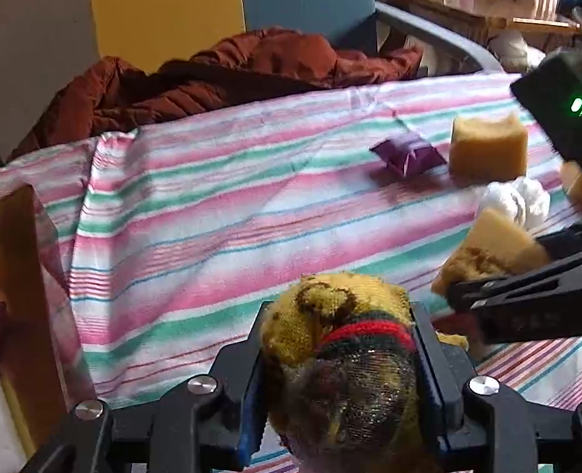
Please determine how far apart the surface at [322, 444] and the surface at [566, 373] are. (Unit: centimeters) Number only.
19.7

Could you estimate how far the surface at [299, 184] is from the camera, in centimeters? Number only.
34.2

Seen from the camera, which is farther off, the surface at [328, 130] or the surface at [69, 38]?
surface at [69, 38]

Which one is closer to the lens, the surface at [10, 243] or the surface at [566, 373], in this image?
surface at [566, 373]

Camera distance of the surface at [81, 157], in centimeters? Number only.
40.8

What's the depth of the surface at [322, 444] in this frame, in centimeters? Number only.
8.1

